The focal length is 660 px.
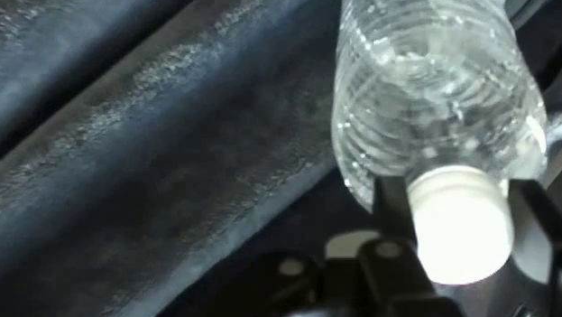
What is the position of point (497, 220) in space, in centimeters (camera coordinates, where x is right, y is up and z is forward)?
(5.3, -1.5, 15.9)

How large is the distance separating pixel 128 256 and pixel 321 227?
3.00 inches

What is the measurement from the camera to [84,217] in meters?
0.24

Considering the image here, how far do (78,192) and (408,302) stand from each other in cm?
16.0

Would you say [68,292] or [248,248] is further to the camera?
[248,248]

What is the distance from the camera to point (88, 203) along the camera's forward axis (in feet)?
0.78

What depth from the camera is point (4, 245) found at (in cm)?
22.4

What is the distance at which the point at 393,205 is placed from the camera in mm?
148

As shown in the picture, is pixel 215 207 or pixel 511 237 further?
pixel 215 207

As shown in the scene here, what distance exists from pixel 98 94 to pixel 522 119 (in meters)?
0.14

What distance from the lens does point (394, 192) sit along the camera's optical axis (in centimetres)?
15.4

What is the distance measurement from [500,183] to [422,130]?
2.8 centimetres

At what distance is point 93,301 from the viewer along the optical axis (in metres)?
0.23

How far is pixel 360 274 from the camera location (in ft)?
0.40

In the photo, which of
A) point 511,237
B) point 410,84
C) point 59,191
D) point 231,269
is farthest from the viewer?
point 231,269

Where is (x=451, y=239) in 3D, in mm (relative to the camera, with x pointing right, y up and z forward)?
(42, -20, 161)

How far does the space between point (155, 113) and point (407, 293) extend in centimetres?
14.9

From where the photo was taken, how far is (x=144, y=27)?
0.25 metres

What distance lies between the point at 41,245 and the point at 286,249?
0.09m

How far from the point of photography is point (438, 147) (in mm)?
190

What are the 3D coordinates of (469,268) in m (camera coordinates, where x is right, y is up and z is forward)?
(0.047, -0.028, 0.162)

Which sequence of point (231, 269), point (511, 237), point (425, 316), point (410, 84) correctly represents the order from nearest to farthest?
point (425, 316) → point (511, 237) → point (410, 84) → point (231, 269)

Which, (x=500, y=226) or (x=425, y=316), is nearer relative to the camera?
(x=425, y=316)
